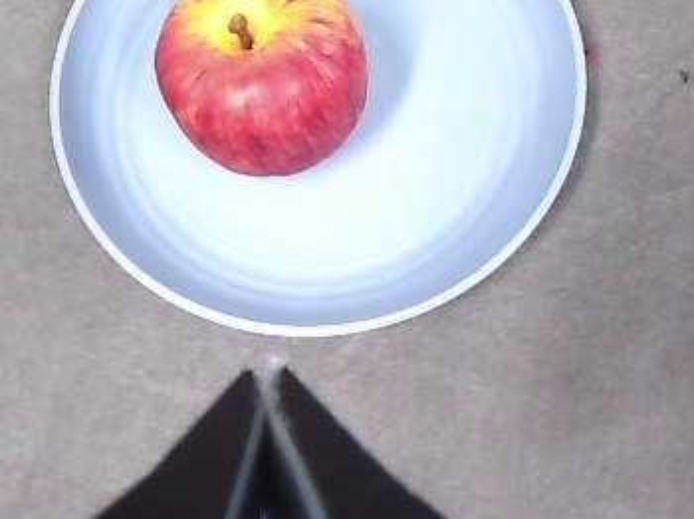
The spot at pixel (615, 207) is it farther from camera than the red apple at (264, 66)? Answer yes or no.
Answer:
yes
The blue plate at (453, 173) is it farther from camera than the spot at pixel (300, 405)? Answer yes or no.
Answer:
yes
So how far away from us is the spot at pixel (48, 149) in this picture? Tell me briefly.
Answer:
Roughly 35.2 cm from the viewpoint.
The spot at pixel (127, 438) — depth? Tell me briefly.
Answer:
Roughly 31.9 cm from the viewpoint.
